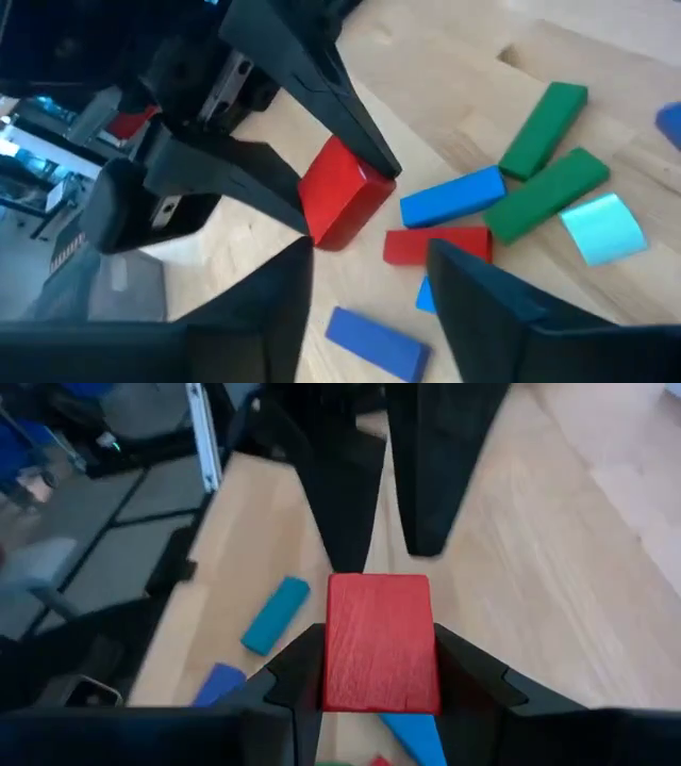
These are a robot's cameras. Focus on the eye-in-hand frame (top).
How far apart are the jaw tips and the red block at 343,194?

1 inch

